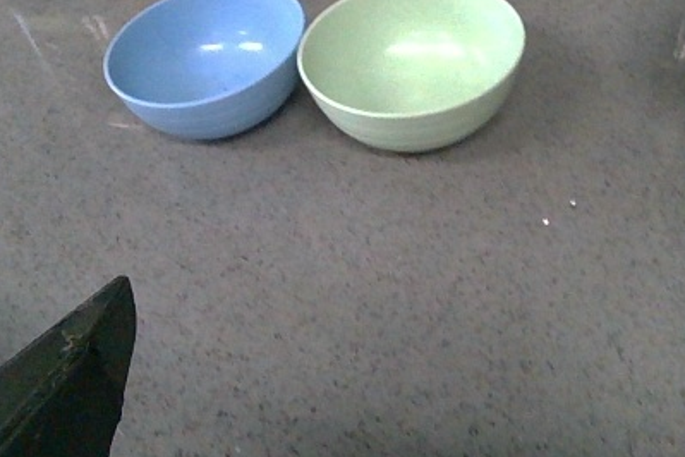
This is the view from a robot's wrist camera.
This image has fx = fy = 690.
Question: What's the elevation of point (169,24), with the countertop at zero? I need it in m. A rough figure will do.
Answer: 0.04

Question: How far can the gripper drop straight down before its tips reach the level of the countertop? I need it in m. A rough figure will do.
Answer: 0.21

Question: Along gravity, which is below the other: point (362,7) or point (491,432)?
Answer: point (491,432)

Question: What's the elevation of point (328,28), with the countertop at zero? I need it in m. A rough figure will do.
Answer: 0.05

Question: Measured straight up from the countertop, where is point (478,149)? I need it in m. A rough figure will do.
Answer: 0.00

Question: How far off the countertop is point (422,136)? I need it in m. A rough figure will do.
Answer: 0.04

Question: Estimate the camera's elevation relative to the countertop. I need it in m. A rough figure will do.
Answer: 0.30

